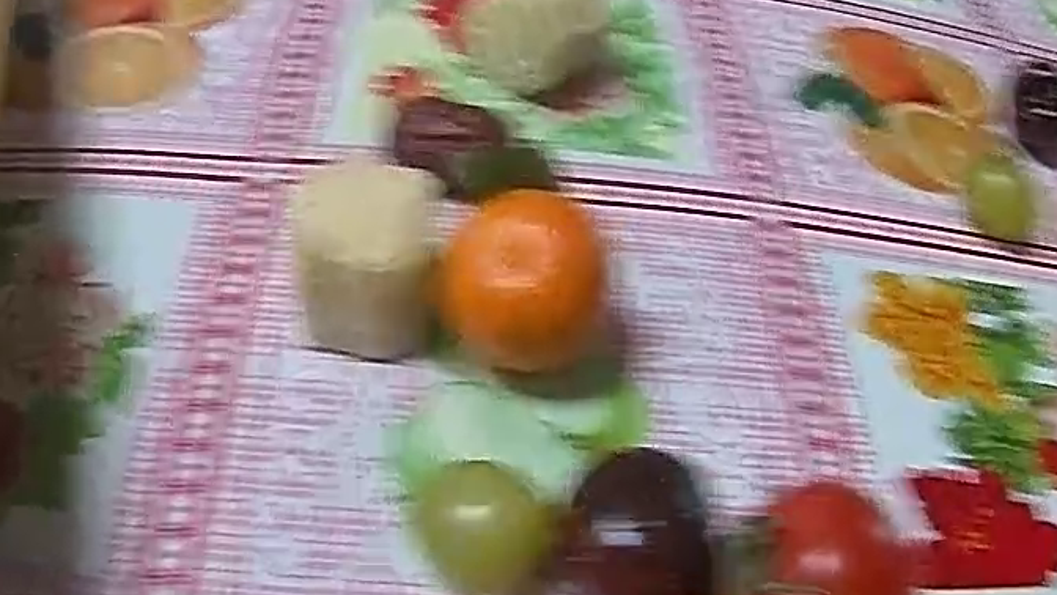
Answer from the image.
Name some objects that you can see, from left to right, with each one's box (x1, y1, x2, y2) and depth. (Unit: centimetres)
1. dark purple grape: [392, 98, 508, 198]; 21.0 cm
2. orange fruit: [437, 189, 606, 373]; 17.2 cm
3. green grape: [963, 148, 1037, 242]; 23.9 cm

